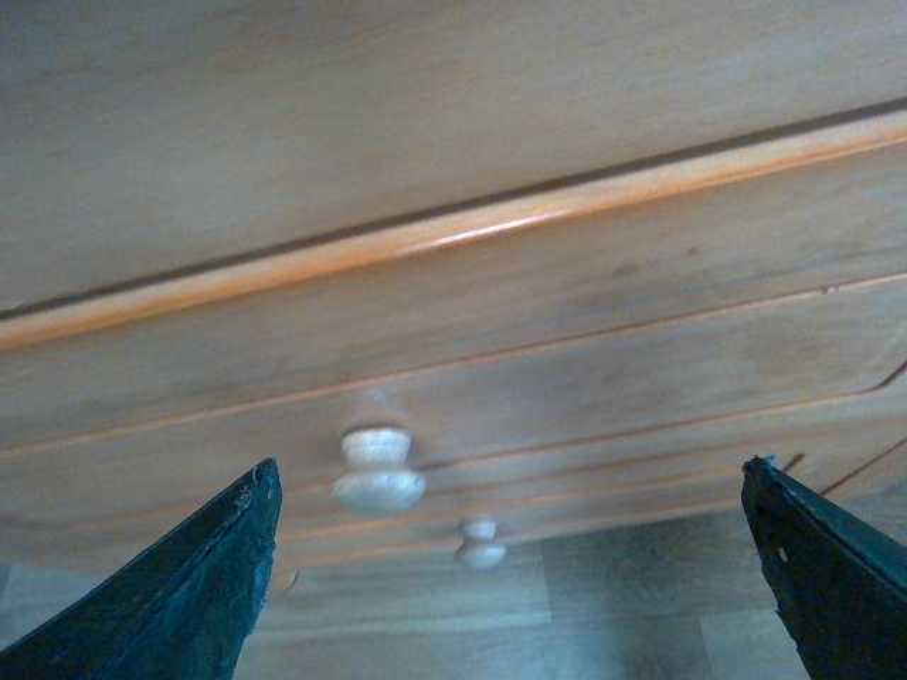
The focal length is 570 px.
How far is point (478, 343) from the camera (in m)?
0.117
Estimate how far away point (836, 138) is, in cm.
8.0
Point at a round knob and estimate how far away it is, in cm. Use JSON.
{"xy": [379, 485], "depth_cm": 14.1}
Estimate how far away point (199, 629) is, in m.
0.074
